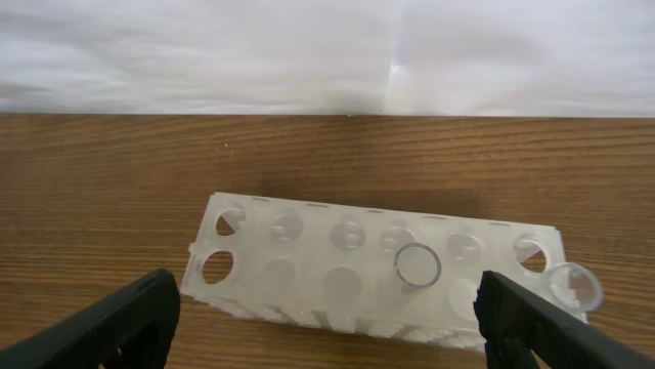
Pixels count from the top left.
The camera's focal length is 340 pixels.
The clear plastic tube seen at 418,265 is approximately 2.2 cm in width.
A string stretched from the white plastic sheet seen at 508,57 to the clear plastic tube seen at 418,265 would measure 19.2 cm.
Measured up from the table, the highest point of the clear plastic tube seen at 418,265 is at 9.2 cm.
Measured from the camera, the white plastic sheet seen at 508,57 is 25.5 cm away.
